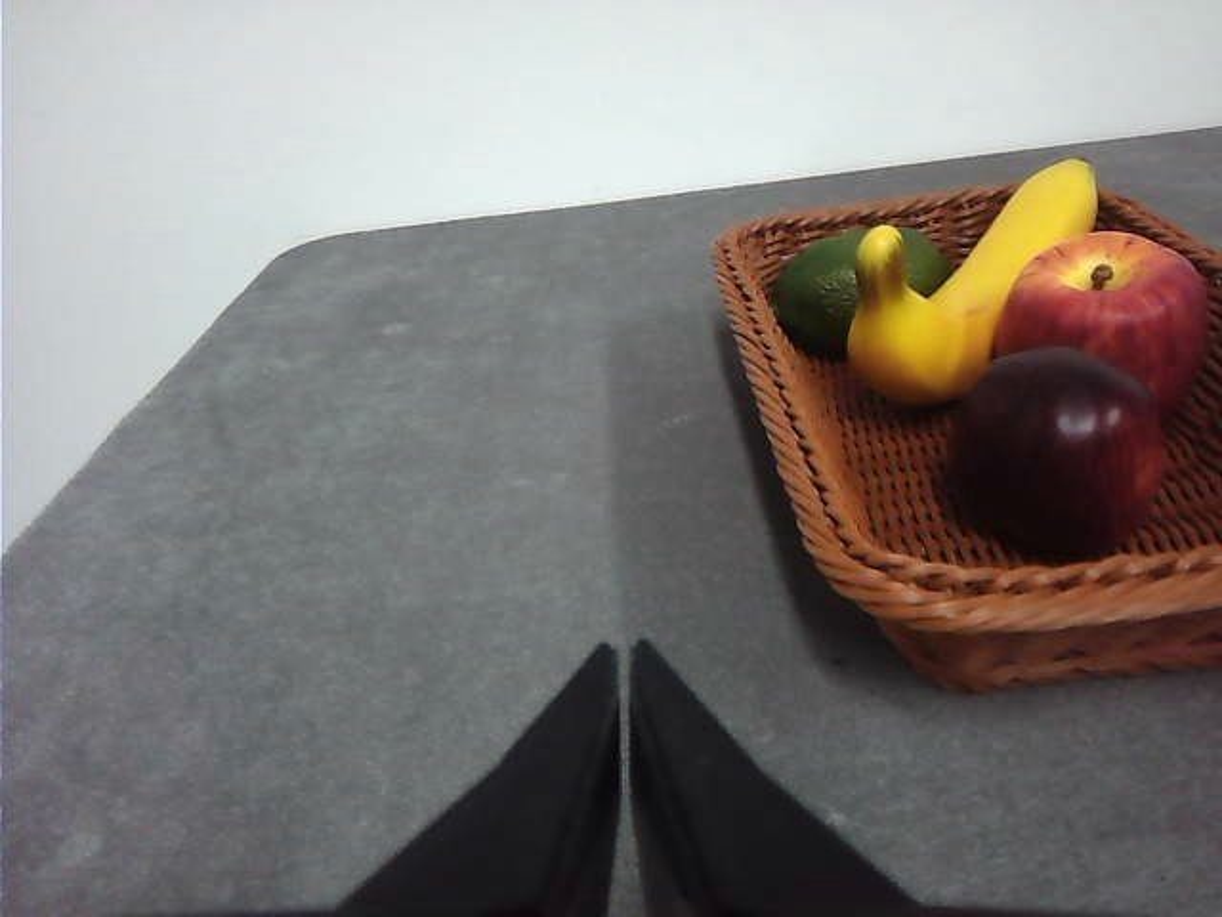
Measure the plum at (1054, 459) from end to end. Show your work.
True size ≈ 6.5 cm
Endpoints: (1036, 552), (1076, 350)
Size in the image = sqrt((1076 - 1036)^2 + (552 - 350)^2) = 206 px
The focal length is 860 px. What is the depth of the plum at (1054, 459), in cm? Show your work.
Distance = focal length * true size / size in the image = 860 * 6.5 / 206 = 27.1 cm
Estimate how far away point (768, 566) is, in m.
0.312
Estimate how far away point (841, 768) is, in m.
0.240
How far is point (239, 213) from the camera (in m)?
0.701
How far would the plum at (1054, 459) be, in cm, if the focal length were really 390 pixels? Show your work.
Distance = focal length * true size / size in the image = 390 * 6.5 / 206 = 12.3 cm
